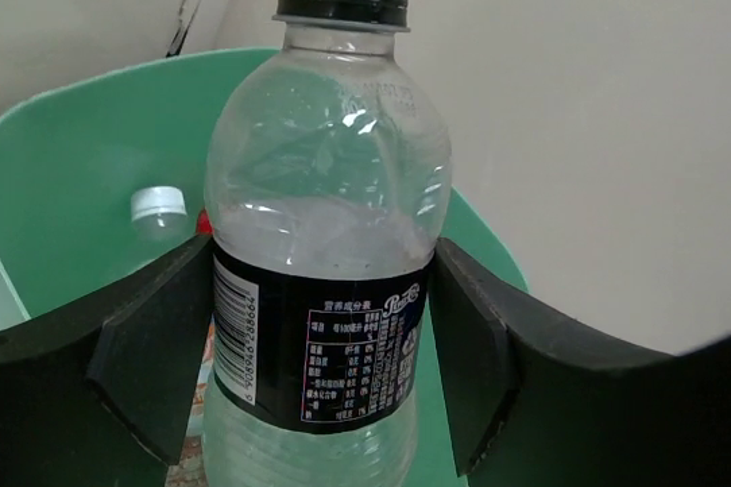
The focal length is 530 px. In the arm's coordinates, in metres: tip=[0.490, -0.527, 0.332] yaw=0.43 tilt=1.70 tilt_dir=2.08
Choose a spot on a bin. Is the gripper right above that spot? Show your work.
Bin: at (60, 166)
Where the gripper would land: (320, 248)
Offset right in the picture ≈ -0.085 m
Offset up in the picture ≈ 0.073 m
Picture right, in the arm's axes = (cos(yaw), sin(yaw)) = (cos(0.43), sin(0.43)) = (0.909, 0.417)
Picture up, in the arm's axes = (-sin(yaw), cos(yaw)) = (-0.417, 0.909)
Move = offset right × picture right + offset up × picture up = -0.085 × (0.909, 0.417) + 0.073 × (-0.417, 0.909) = (-0.108, 0.031) m
Target = tip + move = (0.490, -0.527) + (-0.108, 0.031) = (0.382, -0.496) m
Length of the move = √((-0.108)² + 0.031²) = 0.112 m
Lined up (within 0.02 m)? 0.112 ≥ 0.02, so no
